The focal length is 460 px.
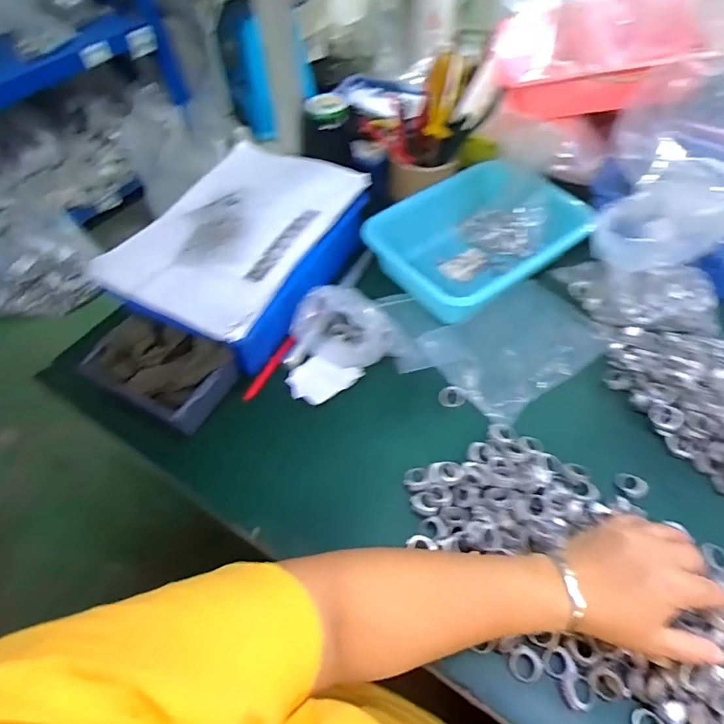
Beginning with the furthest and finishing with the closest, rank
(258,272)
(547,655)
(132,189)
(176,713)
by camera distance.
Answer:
1. (132,189)
2. (258,272)
3. (547,655)
4. (176,713)

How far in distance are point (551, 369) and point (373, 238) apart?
277 mm

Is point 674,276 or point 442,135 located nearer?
point 674,276

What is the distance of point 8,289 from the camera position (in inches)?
75.95

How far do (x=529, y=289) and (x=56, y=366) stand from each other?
2.030 feet

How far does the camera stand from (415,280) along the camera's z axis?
62.7 cm

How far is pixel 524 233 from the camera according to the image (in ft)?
2.160

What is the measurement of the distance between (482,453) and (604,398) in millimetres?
175

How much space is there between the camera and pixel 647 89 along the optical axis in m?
0.651

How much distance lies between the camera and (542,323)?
576mm

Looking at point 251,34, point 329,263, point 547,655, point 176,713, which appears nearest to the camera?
point 176,713

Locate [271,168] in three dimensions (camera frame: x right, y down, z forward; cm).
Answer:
(-12.0, -25.6, 60.8)

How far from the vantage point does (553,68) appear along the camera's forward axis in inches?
28.40

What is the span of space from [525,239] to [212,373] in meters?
0.462

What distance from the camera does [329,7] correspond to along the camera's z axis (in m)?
2.304

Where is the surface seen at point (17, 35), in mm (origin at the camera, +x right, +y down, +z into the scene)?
(-1169, -1109, 1565)

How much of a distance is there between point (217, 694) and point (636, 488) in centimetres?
42.0

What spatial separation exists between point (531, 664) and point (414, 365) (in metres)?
0.313

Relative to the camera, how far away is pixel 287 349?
56.6 cm

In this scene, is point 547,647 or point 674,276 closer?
point 547,647

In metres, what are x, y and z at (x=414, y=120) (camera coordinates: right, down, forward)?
(0.077, -0.352, 0.672)

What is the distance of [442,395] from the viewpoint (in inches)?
20.75

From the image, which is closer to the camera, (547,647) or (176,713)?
(176,713)
